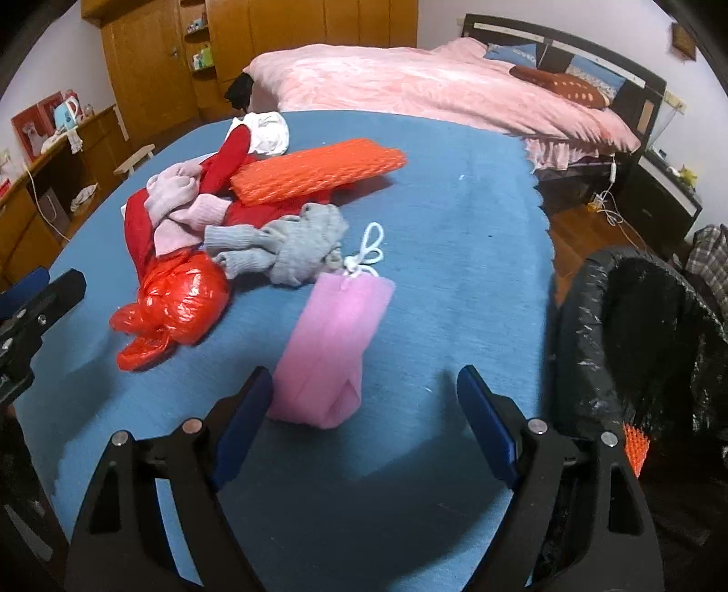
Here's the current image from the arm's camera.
Pixel (452, 453) — depth?
10.6 centimeters
Does this frame include the grey sock? Reply YES or NO.
YES
Point to a red plastic bag. It may not be in the frame, in which case answer 'N/A'.
(178, 305)
